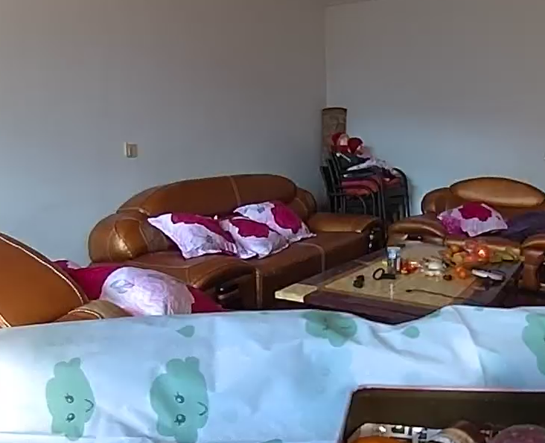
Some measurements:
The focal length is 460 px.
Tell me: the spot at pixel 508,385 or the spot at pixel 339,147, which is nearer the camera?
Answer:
The spot at pixel 508,385
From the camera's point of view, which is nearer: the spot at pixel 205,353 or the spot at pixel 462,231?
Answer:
The spot at pixel 205,353
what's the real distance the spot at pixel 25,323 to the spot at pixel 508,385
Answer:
Roughly 110 cm
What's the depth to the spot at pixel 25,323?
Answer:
Roughly 103 cm
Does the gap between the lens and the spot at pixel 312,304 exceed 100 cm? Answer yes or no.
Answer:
Yes
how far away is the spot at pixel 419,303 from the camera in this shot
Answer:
Roughly 156 cm
